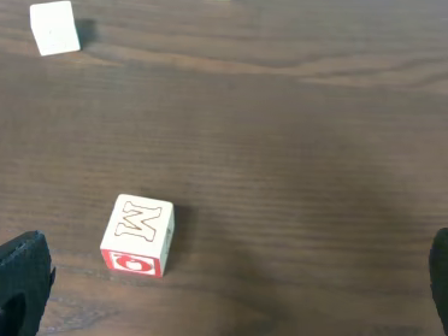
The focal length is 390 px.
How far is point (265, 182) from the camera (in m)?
0.253
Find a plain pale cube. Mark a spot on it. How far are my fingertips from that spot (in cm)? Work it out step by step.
Where the fingertips would meet: pixel (232, 261), depth ≈ 9.5 cm
Plain pale cube: pixel (54, 29), depth ≈ 30.0 cm
Ahead = object depth − fingertip depth = 30.0 − 9.5 = 20.5 cm
Right of the fingertips ≈ -13.8 cm
Down from the fingertips ≈ -10.3 cm
Total distance = √(ahead² + right² + down²) = √(20.5² + (-13.8)² + (-10.3)²) = 26.8 cm
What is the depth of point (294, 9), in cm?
38.3
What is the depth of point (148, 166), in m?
0.251
